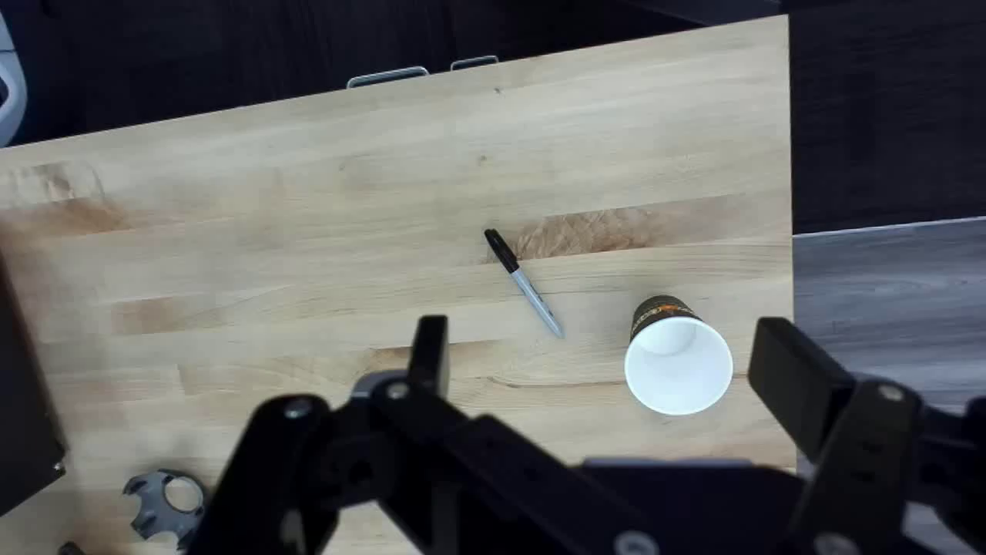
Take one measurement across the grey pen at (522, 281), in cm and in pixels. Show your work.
Actual size ~ 13.8 cm
Edges: (487, 230), (562, 337)
Size in pixels = sqrt((562 - 487)**2 + (337 - 230)**2) = 131 px
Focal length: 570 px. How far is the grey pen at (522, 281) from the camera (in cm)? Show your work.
Depth = focal length * actual size / size in pixels = 570 * 13.8 / 131 = 60.0 cm
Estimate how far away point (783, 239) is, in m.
0.538
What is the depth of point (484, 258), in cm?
59.1
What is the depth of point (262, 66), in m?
1.448
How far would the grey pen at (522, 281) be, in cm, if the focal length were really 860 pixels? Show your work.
Depth = focal length * actual size / size in pixels = 860 * 13.8 / 131 = 90.6 cm
